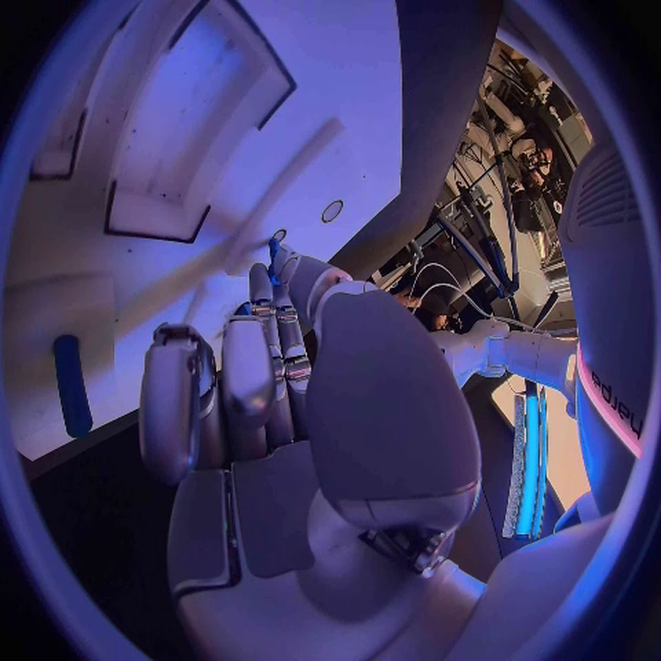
depth of the surface at 419,251
Report lengths in mm. A rough figure will do. Use a full sentence.
Answer:
The distance between the camera and the surface at 419,251 comes out to 1115 mm.
Ranking the surface at 395,277 and the surface at 390,148 by distance from the camera, which comes out farther? Use a full sentence.
Answer:
From the camera's viewpoint, the farther of the surface at 395,277 and the surface at 390,148 is the surface at 395,277.
What depth does the camera see the surface at 170,298 at? Report lengths in mm. A rough figure will do. Use a full sentence.
Answer:
The surface at 170,298 appears at a camera distance of 102 mm.
does the surface at 303,243 sit further than 400 mm away from the lens
True or false?
Answer:
false
Is the surface at 393,216 more in the foreground than the surface at 244,178? True or false?
Answer:
false
How much distance lies between the surface at 393,216 and the surface at 419,251, point to point? Report lengths in mm. A rough figure will do. Use a full sentence.
Answer:
In the real scene, the surface at 393,216 and the surface at 419,251 are separated by 1020 mm, point to point.
how far is it the surface at 395,277 to the surface at 303,243
Report lengths in mm. A rough figure will do. Use a full sentence.
Answer:
The estimated distance from the surface at 303,243 to the surface at 395,277 is 1507 mm.
